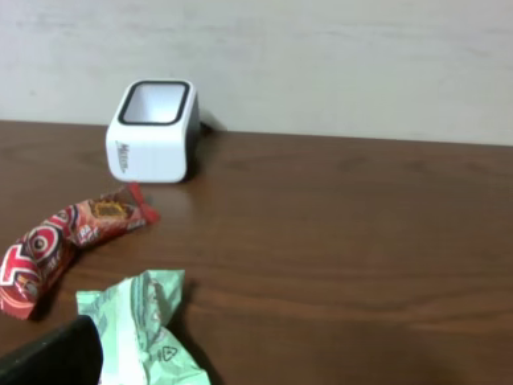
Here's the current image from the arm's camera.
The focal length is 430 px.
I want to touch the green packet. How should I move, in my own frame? Left 8.8 centimeters; down 11.8 centimeters; forward 10.3 centimeters
